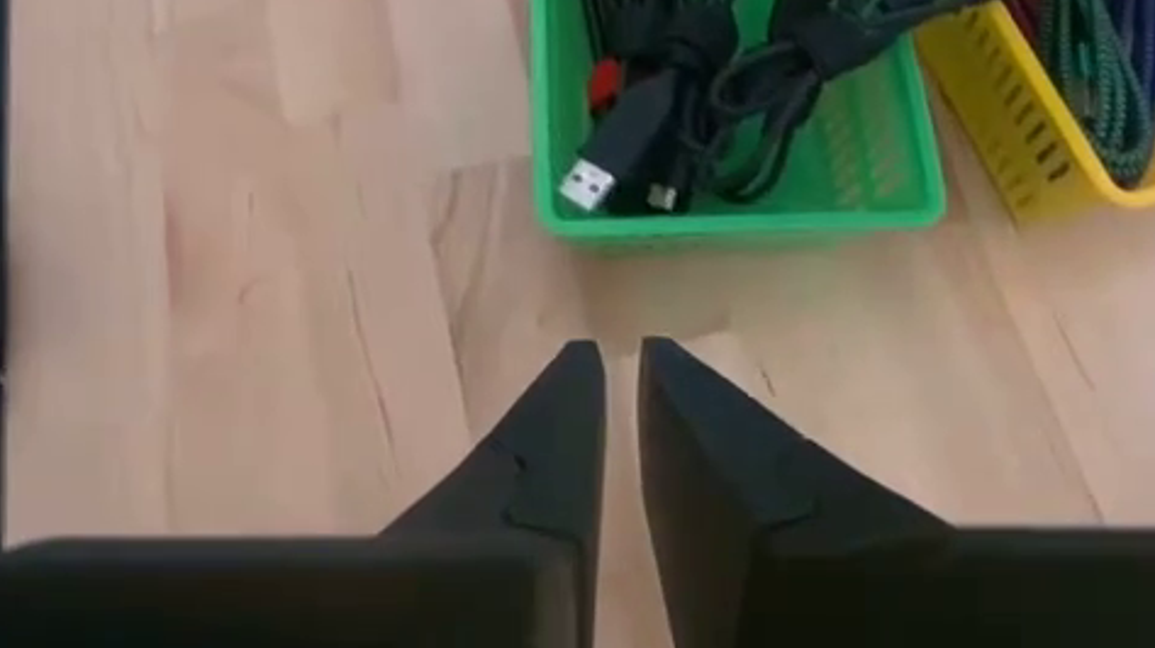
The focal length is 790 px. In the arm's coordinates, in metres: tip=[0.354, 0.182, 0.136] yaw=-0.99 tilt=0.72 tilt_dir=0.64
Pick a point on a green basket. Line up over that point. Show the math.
Green basket: at (863, 174)
Where the gripper would land: (603, 463)
Gap right in the picture ≈ 0.084 m
Gap up in the picture ≈ 0.086 m
Picture right, in the arm's axes = (cos(yaw), sin(yaw)) = (cos(-0.99), sin(-0.99)) = (0.549, -0.836)
Picture up, in the arm's axes = (-sin(yaw), cos(yaw)) = (0.836, 0.549)
Move = gap right × picture right + gap up × picture up = 0.084 × (0.549, -0.836) + 0.086 × (0.836, 0.549) = (0.118, -0.023) m
Goal = tip + move = (0.354, 0.182) + (0.118, -0.023) = (0.472, 0.159) m
Distance to move = √(0.118² + (-0.023)²) = 0.120 m
Already lined up (within 0.02 m)? 0.120 ≥ 0.02, so no
